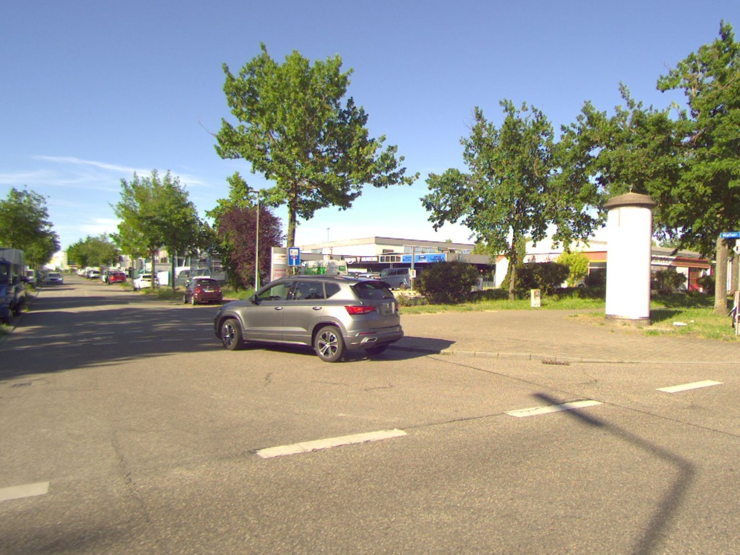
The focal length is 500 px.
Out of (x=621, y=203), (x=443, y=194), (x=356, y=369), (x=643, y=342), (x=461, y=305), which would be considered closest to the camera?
(x=356, y=369)

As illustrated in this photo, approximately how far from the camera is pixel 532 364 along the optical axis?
8.94m

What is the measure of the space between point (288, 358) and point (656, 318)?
524 inches

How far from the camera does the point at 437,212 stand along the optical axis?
2554cm

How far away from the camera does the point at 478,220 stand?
88.9 feet

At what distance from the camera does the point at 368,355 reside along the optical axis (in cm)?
995

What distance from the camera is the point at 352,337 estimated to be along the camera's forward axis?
30.0ft

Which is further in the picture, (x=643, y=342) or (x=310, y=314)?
(x=643, y=342)

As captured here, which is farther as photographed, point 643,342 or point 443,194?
point 443,194

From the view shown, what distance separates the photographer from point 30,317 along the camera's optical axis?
18600 millimetres

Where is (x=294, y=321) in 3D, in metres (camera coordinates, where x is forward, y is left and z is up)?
(9.72, 1.44, -0.82)

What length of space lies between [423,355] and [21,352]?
7869mm

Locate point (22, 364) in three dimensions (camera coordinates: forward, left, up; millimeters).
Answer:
(8869, 5874, -1415)

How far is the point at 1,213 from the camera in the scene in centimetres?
3319

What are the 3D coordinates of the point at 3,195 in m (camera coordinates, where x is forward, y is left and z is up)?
(33.50, 23.29, 5.00)

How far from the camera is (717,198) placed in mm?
19513

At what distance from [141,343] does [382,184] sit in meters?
11.1

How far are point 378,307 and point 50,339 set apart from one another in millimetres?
8482

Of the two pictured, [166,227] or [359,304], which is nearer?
[359,304]

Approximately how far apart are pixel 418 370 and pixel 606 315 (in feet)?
34.1

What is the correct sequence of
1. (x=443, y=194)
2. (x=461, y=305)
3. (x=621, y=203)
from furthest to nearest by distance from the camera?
(x=443, y=194) → (x=461, y=305) → (x=621, y=203)

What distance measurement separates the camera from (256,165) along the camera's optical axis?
1749 centimetres

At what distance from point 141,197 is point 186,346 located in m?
38.9
